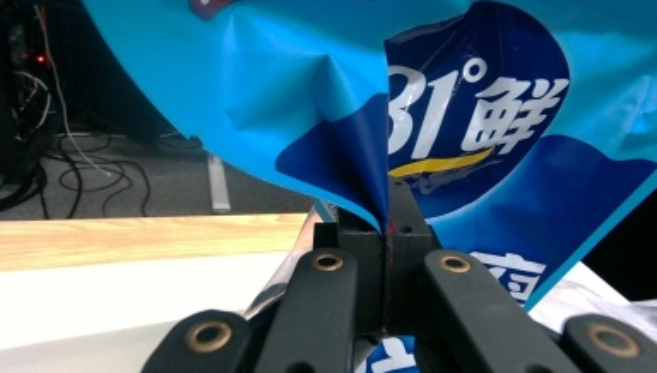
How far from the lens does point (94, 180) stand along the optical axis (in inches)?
57.28

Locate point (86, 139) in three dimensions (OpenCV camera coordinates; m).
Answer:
(-1.094, -0.213, 1.669)

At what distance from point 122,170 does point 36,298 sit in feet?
4.590

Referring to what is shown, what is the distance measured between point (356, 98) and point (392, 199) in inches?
1.23

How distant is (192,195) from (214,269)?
1.239 metres

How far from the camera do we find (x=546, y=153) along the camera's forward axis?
133 millimetres

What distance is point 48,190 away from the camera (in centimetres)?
134.3

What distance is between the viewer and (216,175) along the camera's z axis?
1.652 meters

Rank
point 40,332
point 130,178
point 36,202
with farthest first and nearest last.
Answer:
point 130,178 > point 36,202 > point 40,332

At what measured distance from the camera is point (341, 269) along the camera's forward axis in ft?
0.234

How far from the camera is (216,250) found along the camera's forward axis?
1.429 feet

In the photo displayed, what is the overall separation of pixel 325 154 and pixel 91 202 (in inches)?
60.29

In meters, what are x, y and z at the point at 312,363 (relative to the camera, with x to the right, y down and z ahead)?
(-0.002, 0.024, 0.049)

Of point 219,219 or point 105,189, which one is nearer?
point 219,219

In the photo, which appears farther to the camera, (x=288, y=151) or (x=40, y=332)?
(x=40, y=332)

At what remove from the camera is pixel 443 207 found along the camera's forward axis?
0.138 meters

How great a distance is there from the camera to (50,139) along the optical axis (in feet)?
4.978

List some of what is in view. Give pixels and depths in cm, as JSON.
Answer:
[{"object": "blue pouch", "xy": [329, 88], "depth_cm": 7.8}]
